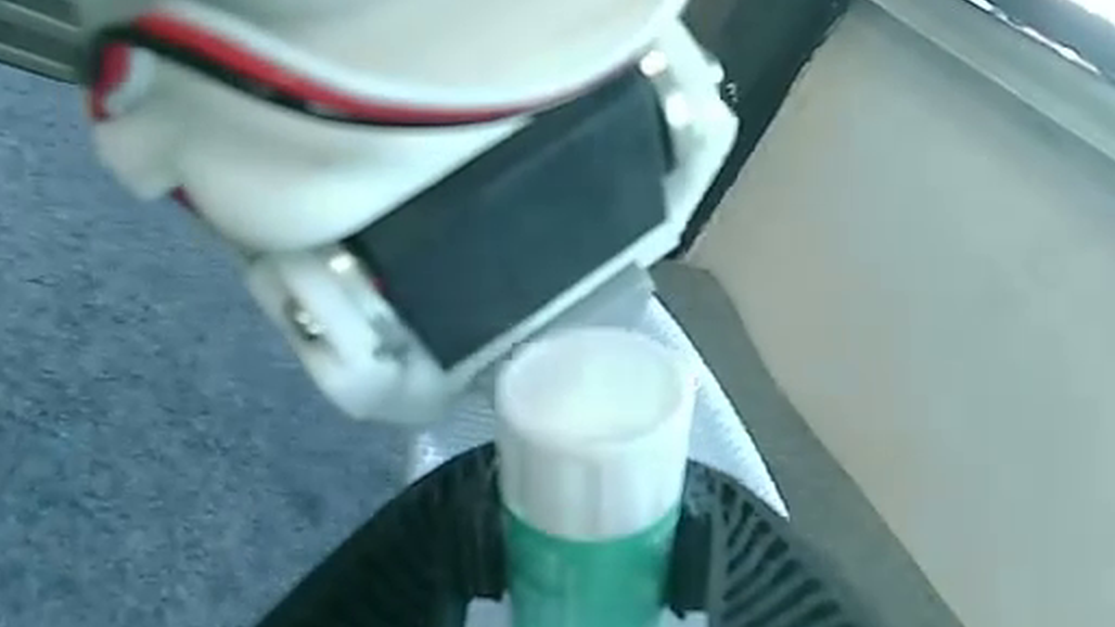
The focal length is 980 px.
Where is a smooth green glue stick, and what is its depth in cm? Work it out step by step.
Position in the image: (578, 604)
Opposite edges: (506, 548), (670, 567)
Apparent size = √((670 - 506)² + (567 - 548)²) = 165 px
Real size ≈ 1.9 cm
Depth = focal length × real size / apparent size = 980 × 1.9 / 165 = 11.3 cm
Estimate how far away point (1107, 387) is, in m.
0.531
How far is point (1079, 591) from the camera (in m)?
0.521
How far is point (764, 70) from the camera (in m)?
0.810
